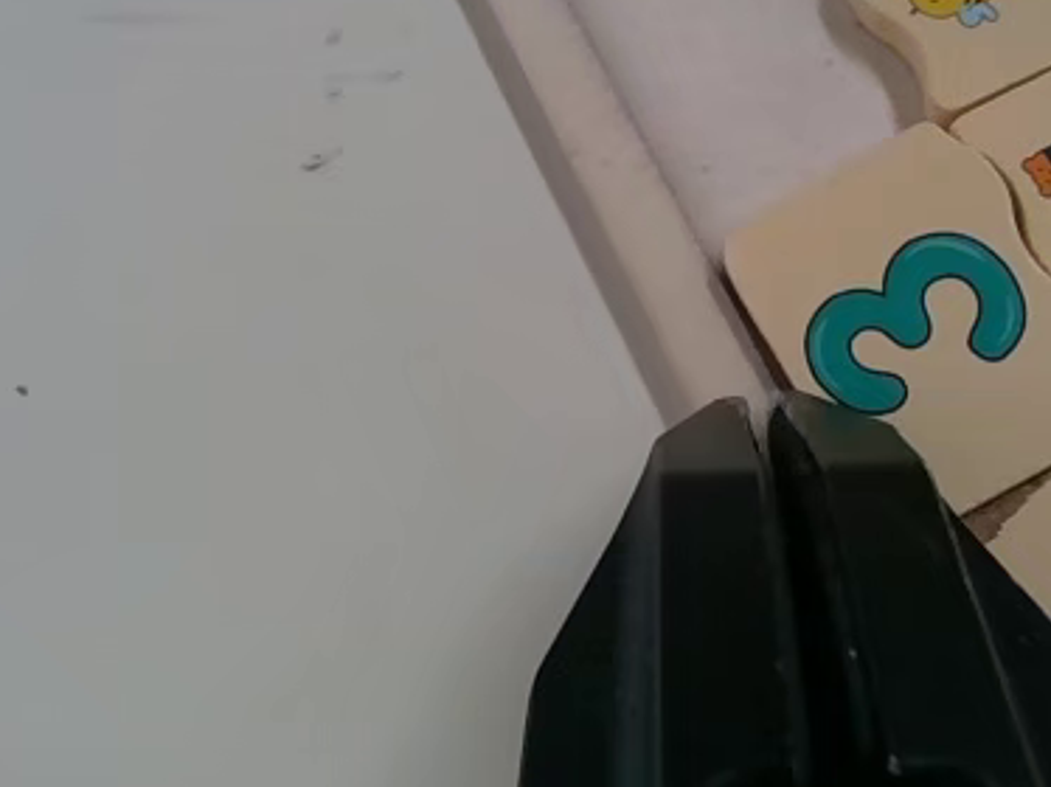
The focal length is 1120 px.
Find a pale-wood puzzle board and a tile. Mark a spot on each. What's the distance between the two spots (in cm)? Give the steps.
Pale-wood puzzle board: pixel (692, 66), depth ~ 12.4 cm
Tile: pixel (999, 375), depth ~ 10.8 cm
Gap in the image plane ~ 4.4 cm
Depth gap = 12.4 - 10.8 = 1.6 cm
Total distance = sqrt(gap in the image plane**2 + depth gap**2) = sqrt(4.4**2 + 1.6**2) = 4.7 cm
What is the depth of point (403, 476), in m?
0.111
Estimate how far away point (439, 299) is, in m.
0.118
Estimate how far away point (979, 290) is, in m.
0.111
